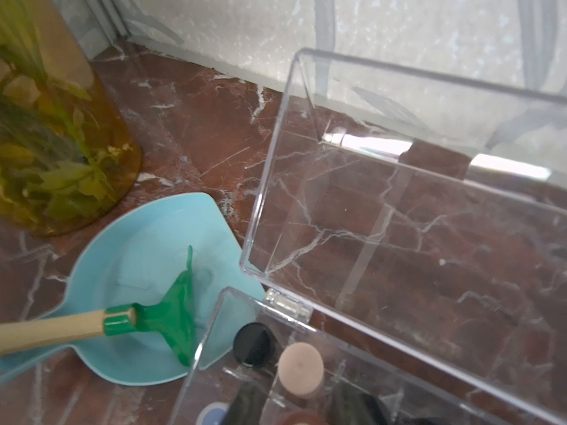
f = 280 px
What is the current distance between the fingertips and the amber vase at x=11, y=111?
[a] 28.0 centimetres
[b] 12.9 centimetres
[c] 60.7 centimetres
a
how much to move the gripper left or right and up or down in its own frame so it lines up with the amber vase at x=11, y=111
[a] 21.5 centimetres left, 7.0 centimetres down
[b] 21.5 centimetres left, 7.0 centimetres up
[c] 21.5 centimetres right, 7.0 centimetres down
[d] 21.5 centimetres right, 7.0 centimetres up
b
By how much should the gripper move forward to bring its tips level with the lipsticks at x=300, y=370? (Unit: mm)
16 millimetres
